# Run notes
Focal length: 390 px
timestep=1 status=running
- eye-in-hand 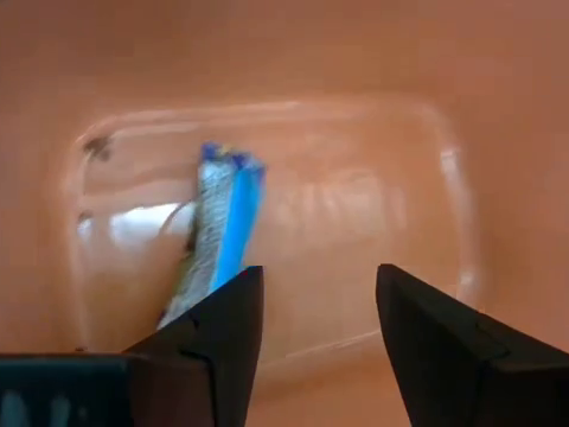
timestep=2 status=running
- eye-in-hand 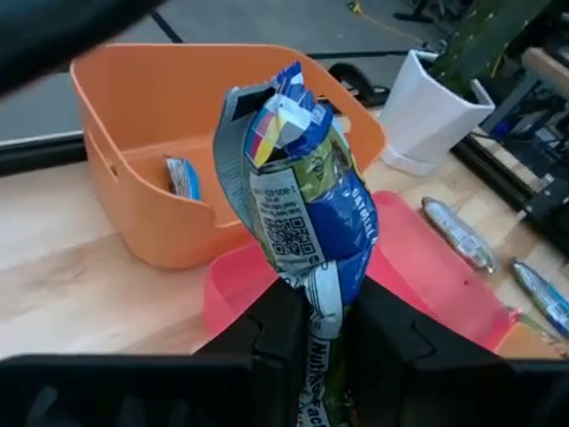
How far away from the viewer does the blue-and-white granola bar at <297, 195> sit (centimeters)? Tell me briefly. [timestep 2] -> Maybe 8.0 centimeters.
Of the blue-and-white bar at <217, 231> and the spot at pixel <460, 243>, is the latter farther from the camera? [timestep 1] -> yes
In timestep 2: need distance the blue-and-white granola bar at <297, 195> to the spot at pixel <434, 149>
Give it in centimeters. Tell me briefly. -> My estimate is 59.2 centimeters.
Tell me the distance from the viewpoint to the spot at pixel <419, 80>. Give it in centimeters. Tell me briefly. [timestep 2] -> Maybe 54.6 centimeters.
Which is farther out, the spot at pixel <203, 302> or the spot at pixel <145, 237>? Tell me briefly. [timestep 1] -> The spot at pixel <145, 237> is more distant.
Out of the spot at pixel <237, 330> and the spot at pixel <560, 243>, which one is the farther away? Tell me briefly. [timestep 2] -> The spot at pixel <560, 243> is farther.
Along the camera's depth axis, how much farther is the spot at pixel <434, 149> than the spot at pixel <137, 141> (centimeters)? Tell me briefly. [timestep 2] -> Approximately 18.7 centimeters.
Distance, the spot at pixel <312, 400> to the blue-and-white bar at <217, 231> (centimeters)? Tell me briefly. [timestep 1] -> About 10.3 centimeters apart.
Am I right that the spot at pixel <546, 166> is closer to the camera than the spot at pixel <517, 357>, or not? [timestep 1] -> no
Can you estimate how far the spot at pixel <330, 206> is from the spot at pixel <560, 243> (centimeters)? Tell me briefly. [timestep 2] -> I get 73.0 centimeters.
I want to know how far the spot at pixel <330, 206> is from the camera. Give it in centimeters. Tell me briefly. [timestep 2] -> That's 8.1 centimeters.
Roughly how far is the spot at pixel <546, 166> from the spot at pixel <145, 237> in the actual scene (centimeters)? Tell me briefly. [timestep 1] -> My estimate is 22.5 centimeters.
